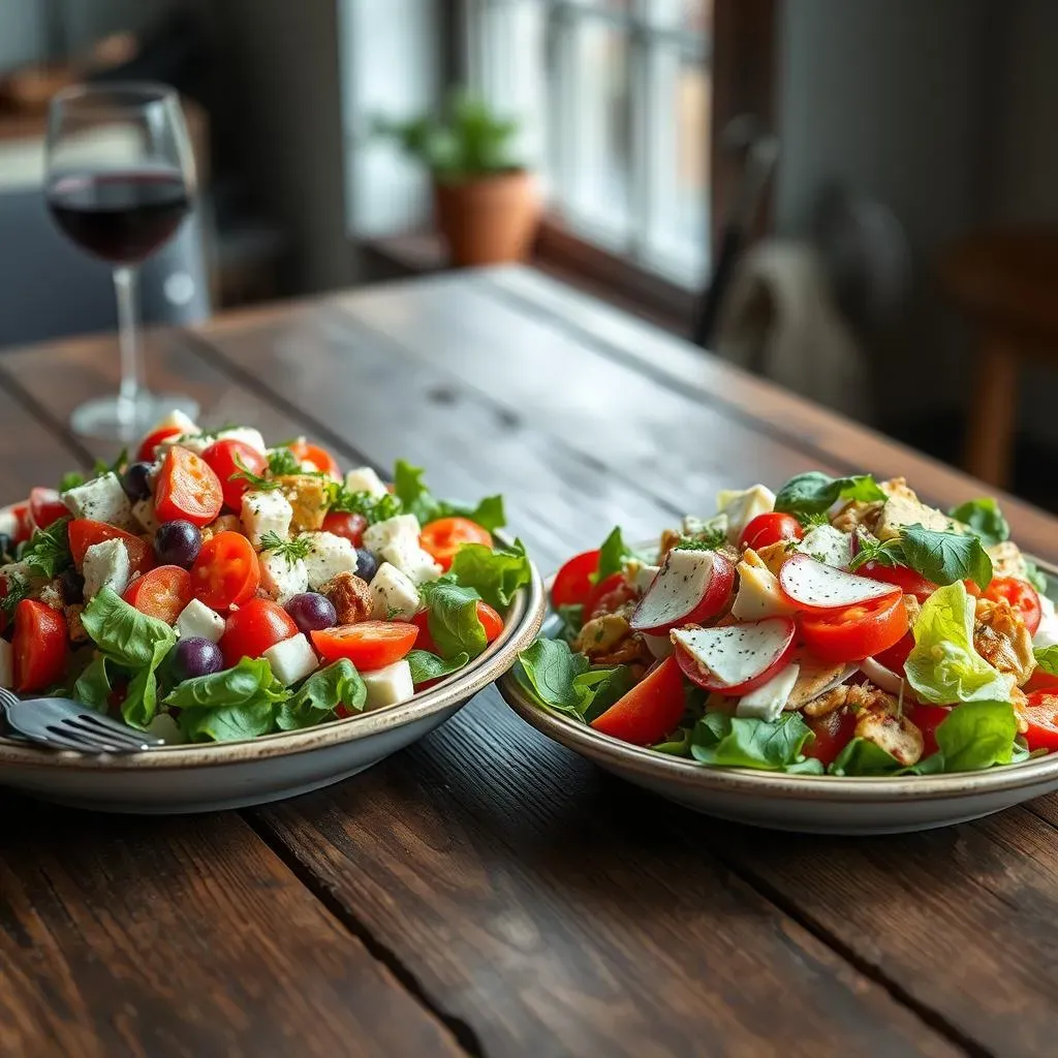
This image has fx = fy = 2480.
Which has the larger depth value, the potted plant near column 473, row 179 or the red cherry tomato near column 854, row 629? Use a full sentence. Of the potted plant near column 473, row 179 and the red cherry tomato near column 854, row 629, the more remote from the camera is the potted plant.
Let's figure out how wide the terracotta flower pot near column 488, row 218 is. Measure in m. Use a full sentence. The terracotta flower pot near column 488, row 218 measures 0.104 m across.
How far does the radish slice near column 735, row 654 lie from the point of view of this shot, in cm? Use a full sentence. The distance between the lens and the radish slice near column 735, row 654 is 94.8 cm.
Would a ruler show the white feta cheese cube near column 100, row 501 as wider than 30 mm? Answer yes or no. no
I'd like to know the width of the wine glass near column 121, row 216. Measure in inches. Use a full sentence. The wine glass near column 121, row 216 has a width of 2.9 in.
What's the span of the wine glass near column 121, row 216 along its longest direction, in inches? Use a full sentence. Tip to tip, the wine glass near column 121, row 216 measures about 7.8 in.
